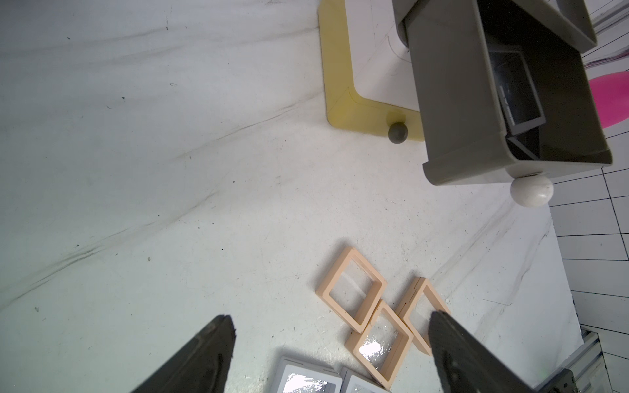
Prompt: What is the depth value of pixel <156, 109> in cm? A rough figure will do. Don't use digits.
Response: Twenty-two centimetres.

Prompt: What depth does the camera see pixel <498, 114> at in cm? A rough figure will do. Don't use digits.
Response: Thirteen centimetres.

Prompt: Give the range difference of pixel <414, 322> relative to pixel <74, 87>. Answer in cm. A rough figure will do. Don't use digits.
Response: Thirteen centimetres.

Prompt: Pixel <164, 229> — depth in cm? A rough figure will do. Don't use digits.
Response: Twenty-one centimetres.

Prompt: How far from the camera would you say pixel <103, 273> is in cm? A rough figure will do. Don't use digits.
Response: Eighteen centimetres.

